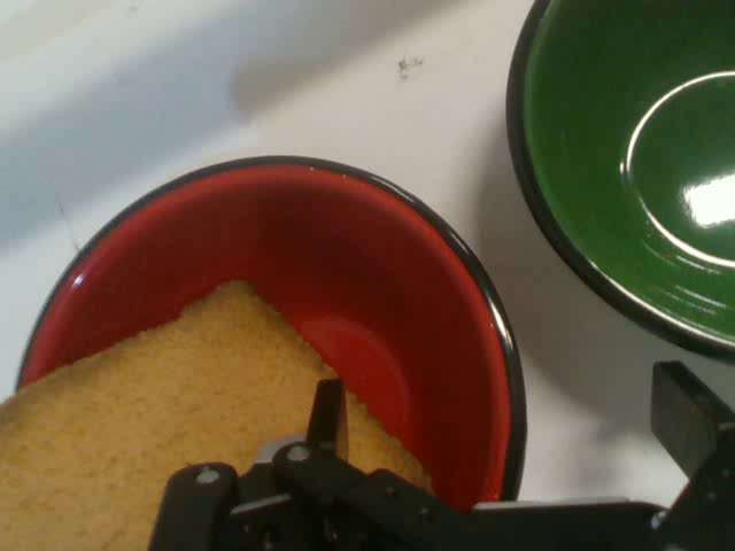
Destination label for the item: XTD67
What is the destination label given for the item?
XTD67
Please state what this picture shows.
The picture shows a robotic gripper above a red bowl holding a flat, golden-brown item that resembles bread, with a green bowl nearby on a white surface.
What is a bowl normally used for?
Holding or serving food
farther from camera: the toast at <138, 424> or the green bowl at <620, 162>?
green bowl
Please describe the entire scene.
Two glossy bowls with black rims, one red and one green, rest on a white surface with some dark marks and shadows. A golden-brown item resembling a slice of bread lies partly in the red bowl, while the green bowl appears empty. Black gripper fingers are visible along the lower edge of the view.
